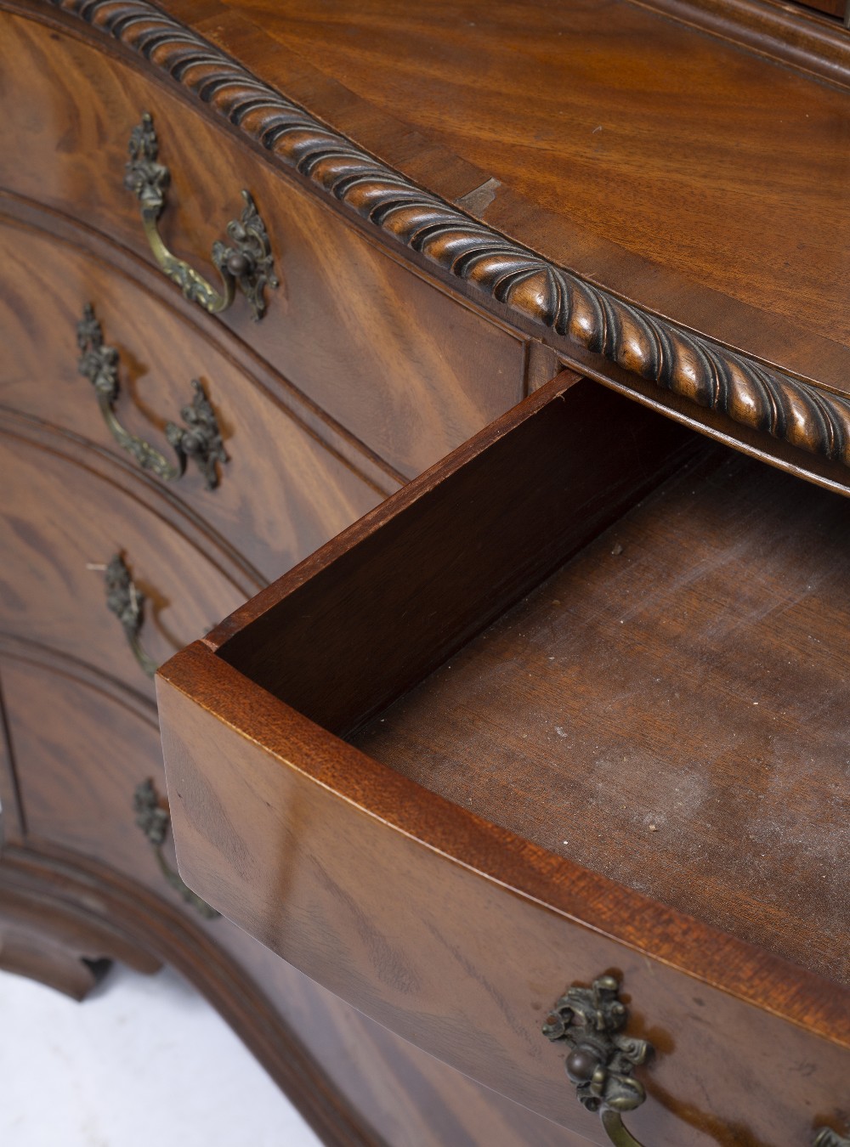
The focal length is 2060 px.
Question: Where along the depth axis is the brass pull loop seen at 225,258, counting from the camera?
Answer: 0.922m

